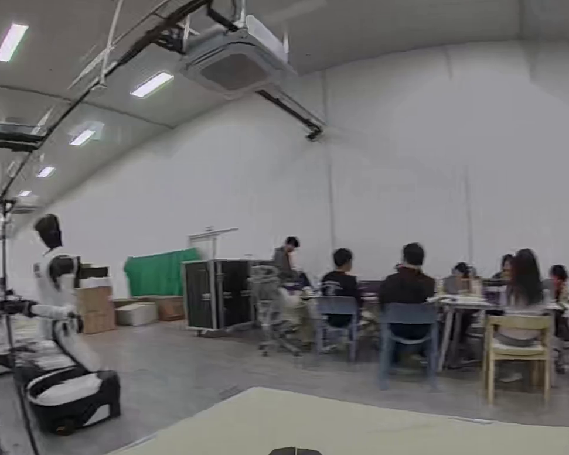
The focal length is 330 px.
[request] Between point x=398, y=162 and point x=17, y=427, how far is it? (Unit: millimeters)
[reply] Approx. 6490 millimeters.
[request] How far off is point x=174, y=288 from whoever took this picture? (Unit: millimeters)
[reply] Approx. 8359 millimeters.
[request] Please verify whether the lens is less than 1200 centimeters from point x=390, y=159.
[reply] Yes.
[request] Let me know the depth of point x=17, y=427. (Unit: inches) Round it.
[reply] Approx. 67 inches.
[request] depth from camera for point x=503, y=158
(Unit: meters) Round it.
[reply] Approx. 4.93 meters.
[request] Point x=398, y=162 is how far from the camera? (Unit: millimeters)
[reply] Approx. 5928 millimeters.
